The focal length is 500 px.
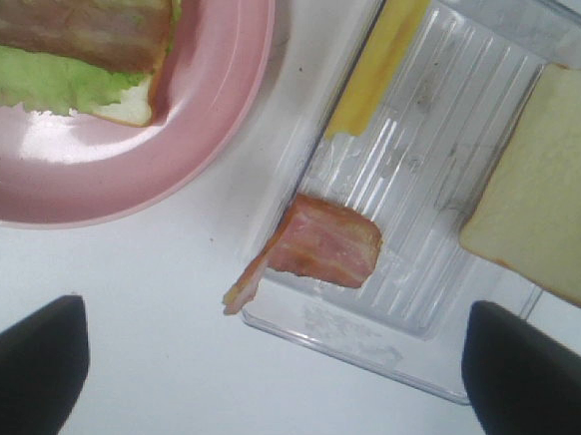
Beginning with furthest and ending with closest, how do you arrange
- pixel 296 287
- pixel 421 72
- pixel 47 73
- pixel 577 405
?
pixel 296 287 > pixel 421 72 > pixel 47 73 > pixel 577 405

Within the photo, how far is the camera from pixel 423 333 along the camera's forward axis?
0.31m

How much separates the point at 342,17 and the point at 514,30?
0.304ft

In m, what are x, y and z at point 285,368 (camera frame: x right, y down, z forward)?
(-0.003, 0.090, 0.299)

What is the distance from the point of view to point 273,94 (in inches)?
10.13

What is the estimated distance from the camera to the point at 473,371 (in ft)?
0.39

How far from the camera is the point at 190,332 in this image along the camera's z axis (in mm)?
285

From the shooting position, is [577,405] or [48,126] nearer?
[577,405]

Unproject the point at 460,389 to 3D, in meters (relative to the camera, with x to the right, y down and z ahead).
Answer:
(0.107, 0.108, 0.321)

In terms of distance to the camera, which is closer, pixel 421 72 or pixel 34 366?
pixel 34 366

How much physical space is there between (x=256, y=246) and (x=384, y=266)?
76 millimetres

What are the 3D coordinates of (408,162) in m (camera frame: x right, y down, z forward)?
(0.065, -0.031, 0.276)

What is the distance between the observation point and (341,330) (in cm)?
29.8

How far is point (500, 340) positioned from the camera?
10.7 centimetres

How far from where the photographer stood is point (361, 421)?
0.32 metres

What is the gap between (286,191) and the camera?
0.27m

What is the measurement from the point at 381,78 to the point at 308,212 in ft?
0.34

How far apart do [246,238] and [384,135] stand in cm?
9.5

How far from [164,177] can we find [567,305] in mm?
254

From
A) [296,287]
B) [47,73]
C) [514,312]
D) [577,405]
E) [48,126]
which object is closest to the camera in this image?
[577,405]

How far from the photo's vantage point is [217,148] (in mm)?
228

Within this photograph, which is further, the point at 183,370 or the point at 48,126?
the point at 183,370

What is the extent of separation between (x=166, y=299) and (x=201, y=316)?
0.072 ft
